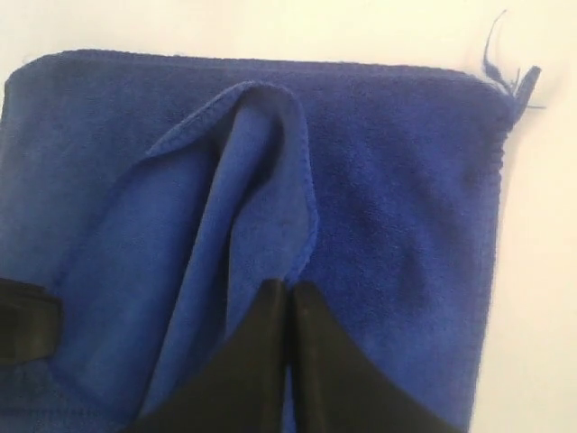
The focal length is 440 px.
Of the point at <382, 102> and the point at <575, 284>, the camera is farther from the point at <382, 102>.
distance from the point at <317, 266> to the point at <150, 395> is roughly nine centimetres
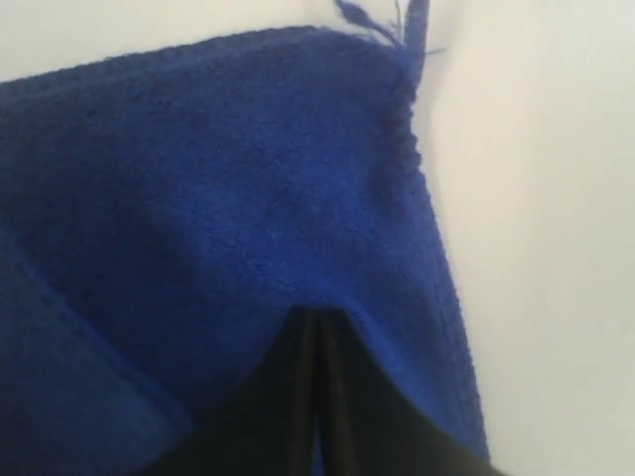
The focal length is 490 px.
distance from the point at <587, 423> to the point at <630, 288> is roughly four centimetres
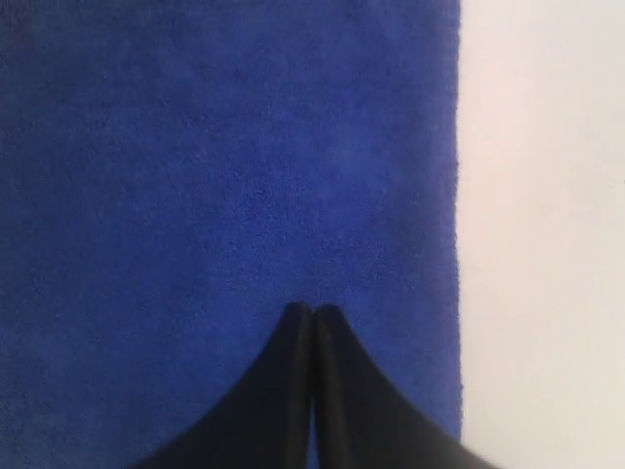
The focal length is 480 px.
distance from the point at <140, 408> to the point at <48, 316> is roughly five centimetres
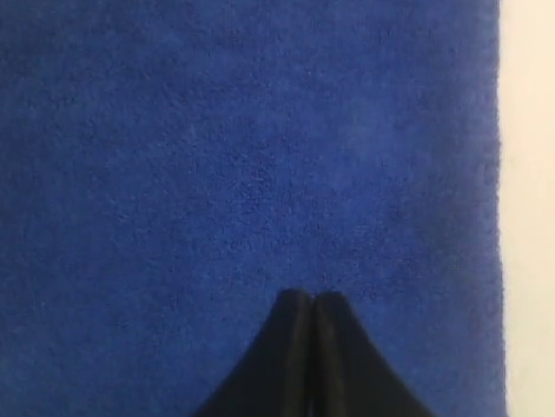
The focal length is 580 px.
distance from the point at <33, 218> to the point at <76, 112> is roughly three centimetres
